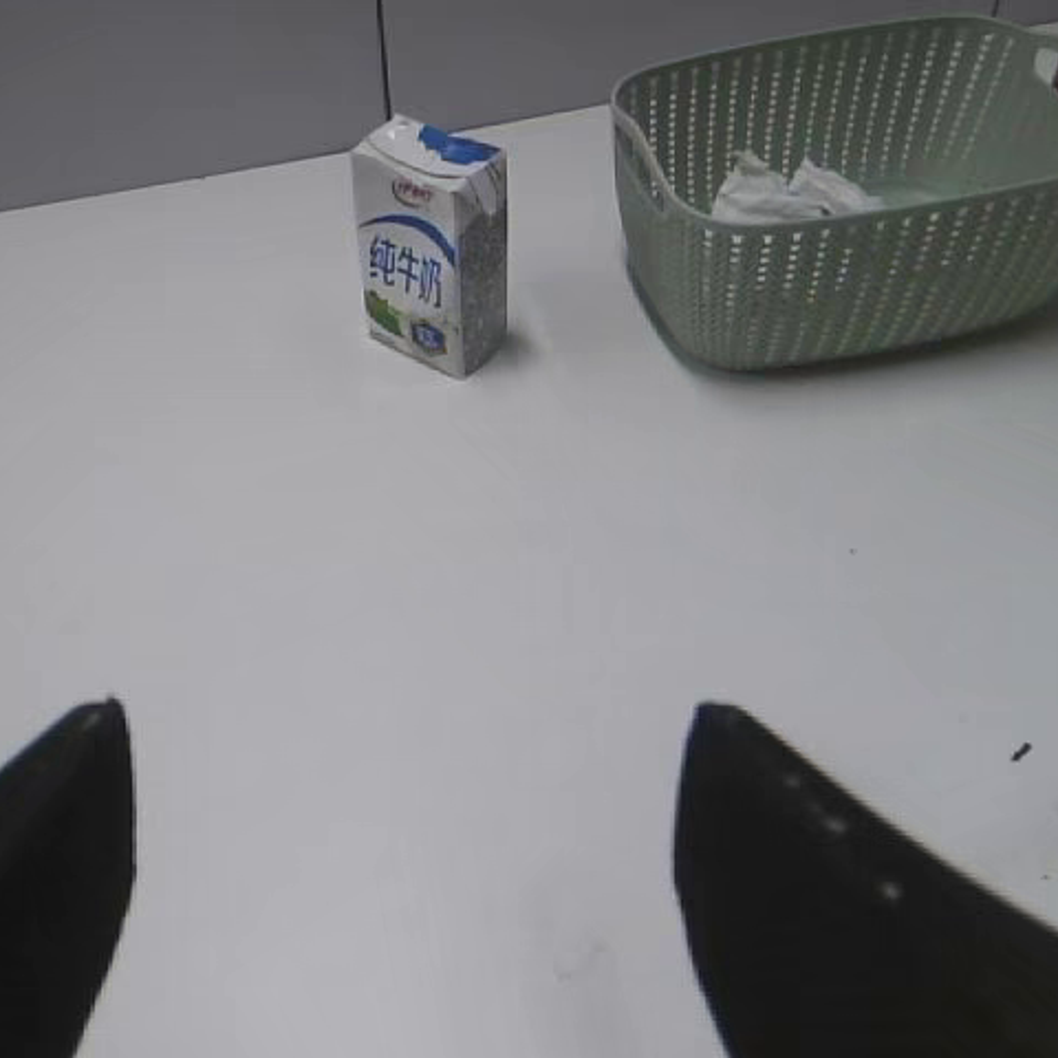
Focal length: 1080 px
**is the milk carton at column 428, row 188 over 100 mm wide**
no

**Who's closer to the camera, the milk carton at column 428, row 188 or the basket at column 933, row 111? Use a full sentence.**
Of the milk carton at column 428, row 188 and the basket at column 933, row 111, the camera is closer to the milk carton.

**Next: overall length of the milk carton at column 428, row 188. Measure in mm. Roughly is fine. Use a full sentence.**
The estimated length of the milk carton at column 428, row 188 is 114 mm.

**How much distance lies between the basket at column 933, row 111 and the milk carton at column 428, row 188, point to point? Measure in mm. Roughly is fine. Use a full sentence.**
Measured in 3D, the distance from the basket at column 933, row 111 to the milk carton at column 428, row 188 is 310 mm.

